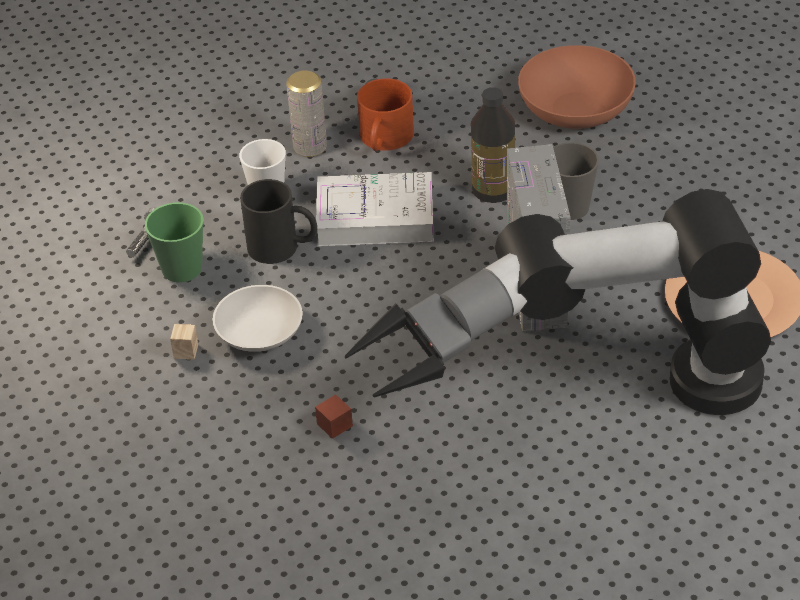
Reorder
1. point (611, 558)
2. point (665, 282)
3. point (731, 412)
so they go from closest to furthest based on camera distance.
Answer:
point (611, 558), point (731, 412), point (665, 282)

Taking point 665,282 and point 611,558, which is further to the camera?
point 665,282

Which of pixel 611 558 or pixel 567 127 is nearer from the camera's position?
pixel 611 558

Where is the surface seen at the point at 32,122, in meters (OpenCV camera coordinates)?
(-0.591, -0.285, 3.033)

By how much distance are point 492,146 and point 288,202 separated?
313mm

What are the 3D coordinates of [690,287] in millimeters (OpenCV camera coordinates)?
(361, -16, 2343)

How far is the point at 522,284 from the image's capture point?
241.6 centimetres

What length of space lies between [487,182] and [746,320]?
0.550 meters

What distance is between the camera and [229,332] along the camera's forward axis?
2660 mm

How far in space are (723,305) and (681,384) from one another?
0.160 metres

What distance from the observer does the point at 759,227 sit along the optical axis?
2780mm

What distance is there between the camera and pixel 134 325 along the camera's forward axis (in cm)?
269.0

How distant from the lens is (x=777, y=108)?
9.766ft

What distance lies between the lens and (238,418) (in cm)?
255.3

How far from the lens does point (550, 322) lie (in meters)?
2.638

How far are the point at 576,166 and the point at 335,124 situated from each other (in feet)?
1.368

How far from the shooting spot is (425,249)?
109.35 inches
